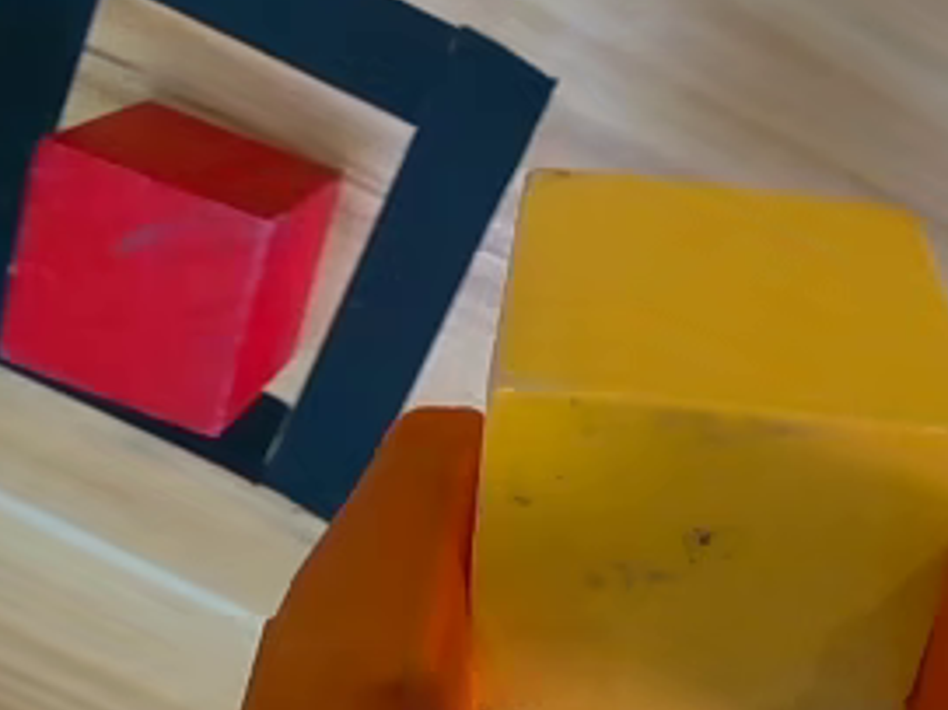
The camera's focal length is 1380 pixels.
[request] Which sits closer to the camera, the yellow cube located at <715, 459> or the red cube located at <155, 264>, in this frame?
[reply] yellow cube
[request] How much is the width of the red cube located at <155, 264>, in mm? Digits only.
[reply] 52
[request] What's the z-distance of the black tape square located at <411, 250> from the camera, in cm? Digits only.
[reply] 26
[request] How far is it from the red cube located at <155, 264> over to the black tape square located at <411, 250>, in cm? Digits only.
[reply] 5
